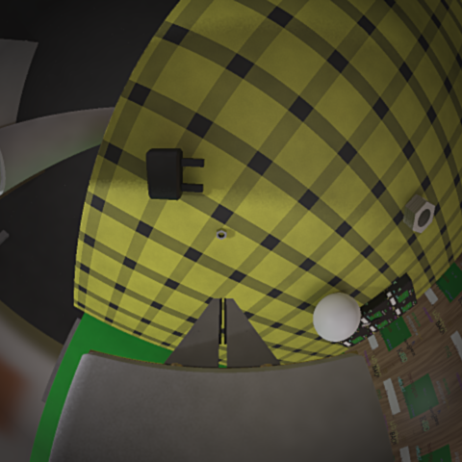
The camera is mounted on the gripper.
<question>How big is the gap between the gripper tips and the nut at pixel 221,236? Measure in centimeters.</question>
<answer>9.4</answer>
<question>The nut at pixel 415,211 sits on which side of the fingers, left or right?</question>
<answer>right</answer>
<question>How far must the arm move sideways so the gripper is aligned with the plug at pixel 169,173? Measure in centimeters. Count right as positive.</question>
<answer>-4.3</answer>
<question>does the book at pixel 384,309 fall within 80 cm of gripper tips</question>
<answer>Yes</answer>
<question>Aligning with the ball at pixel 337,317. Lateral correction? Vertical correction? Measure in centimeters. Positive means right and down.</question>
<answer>(+13.6, +9.8)</answer>
